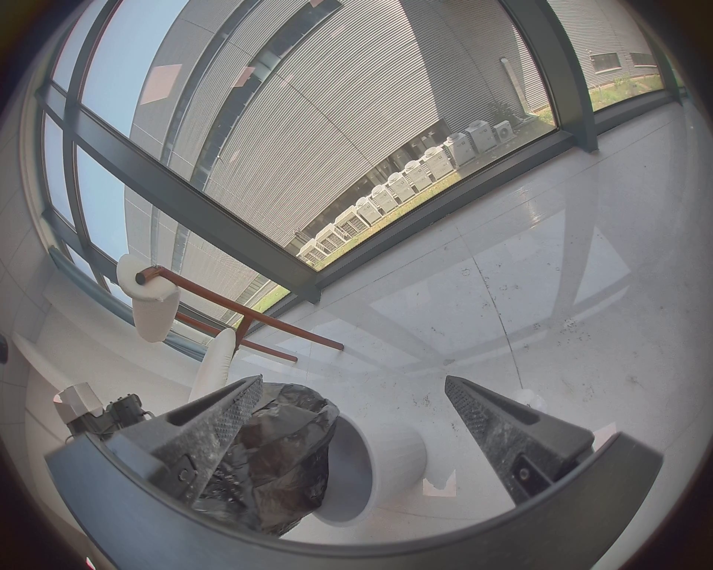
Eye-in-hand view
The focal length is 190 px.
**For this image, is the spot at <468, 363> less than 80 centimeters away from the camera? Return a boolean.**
True

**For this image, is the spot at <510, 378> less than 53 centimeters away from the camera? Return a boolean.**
True

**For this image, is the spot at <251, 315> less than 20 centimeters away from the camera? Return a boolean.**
False

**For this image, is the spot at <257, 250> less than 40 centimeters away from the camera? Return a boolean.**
False

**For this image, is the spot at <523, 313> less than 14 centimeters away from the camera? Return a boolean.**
False

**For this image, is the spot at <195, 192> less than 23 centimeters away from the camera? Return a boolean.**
False

